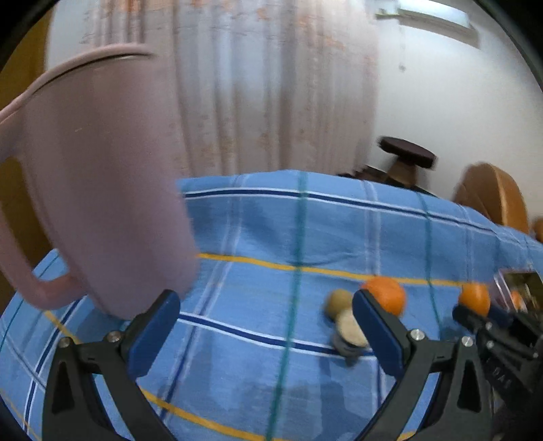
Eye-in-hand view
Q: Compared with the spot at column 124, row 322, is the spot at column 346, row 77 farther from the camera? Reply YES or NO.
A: YES
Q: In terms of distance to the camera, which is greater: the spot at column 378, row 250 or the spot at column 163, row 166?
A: the spot at column 378, row 250
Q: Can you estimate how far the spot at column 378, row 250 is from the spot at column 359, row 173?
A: 90.4 inches
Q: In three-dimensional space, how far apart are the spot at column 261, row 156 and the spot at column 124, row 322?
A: 40.8 inches
